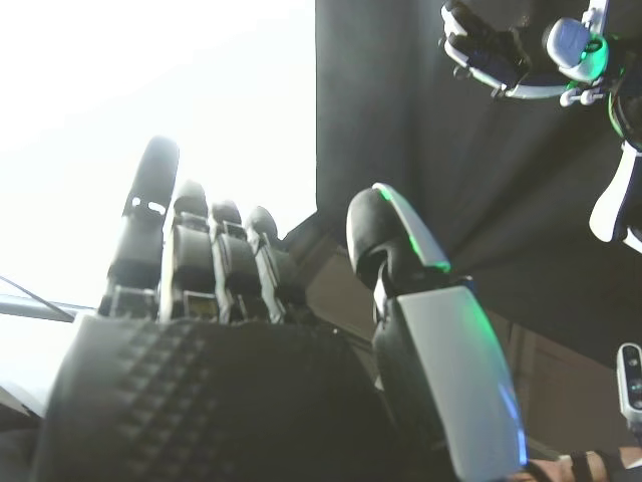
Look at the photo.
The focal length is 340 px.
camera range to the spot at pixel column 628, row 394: 0.337 m
